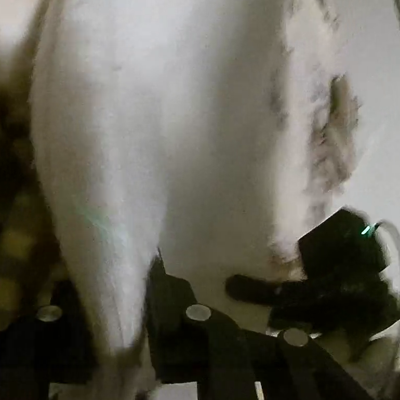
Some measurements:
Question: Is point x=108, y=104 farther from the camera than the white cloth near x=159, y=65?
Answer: Nope

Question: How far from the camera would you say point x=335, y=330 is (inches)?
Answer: Approx. 10.7 inches

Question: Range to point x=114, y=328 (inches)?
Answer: Approx. 3.9 inches

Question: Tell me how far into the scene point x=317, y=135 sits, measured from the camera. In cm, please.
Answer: Approx. 65.1 centimeters

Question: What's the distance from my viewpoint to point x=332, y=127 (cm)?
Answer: Approx. 73.5 centimeters

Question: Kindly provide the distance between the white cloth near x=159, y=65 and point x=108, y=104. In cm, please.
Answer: Approx. 6.6 centimeters

